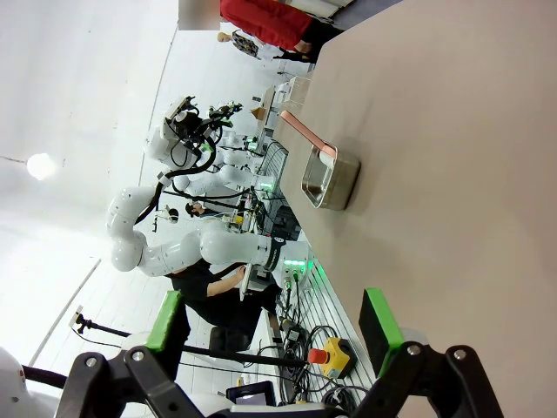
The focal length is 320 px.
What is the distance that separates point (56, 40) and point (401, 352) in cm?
514.7

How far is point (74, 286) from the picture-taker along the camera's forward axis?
3074mm

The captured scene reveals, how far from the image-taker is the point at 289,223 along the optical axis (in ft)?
8.462

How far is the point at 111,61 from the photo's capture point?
3607 mm

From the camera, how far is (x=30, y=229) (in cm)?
352.4

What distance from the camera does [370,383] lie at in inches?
23.91

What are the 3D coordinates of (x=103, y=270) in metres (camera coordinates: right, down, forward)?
(-2.251, 0.712, 3.587)

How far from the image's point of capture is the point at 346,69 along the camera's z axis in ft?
2.585

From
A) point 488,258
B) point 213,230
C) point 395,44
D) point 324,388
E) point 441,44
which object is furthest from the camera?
point 213,230

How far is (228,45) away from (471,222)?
14.477 feet

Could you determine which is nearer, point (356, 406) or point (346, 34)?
point (356, 406)

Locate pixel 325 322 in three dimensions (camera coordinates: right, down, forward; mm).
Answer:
(136, 321, 903)

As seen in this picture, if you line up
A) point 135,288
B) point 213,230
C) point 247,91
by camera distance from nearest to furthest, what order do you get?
point 213,230, point 135,288, point 247,91

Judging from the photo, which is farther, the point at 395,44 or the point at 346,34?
the point at 346,34

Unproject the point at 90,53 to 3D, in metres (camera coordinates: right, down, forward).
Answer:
(-2.626, -2.245, 3.468)

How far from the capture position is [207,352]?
2.566ft

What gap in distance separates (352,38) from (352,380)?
906mm

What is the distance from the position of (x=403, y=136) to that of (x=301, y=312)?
0.796 metres

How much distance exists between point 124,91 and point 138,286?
265.3 cm

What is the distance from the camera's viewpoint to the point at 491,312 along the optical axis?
9.53 inches

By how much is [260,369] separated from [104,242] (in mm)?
3794

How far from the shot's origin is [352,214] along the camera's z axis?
1.930 feet

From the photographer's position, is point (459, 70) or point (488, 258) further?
point (459, 70)
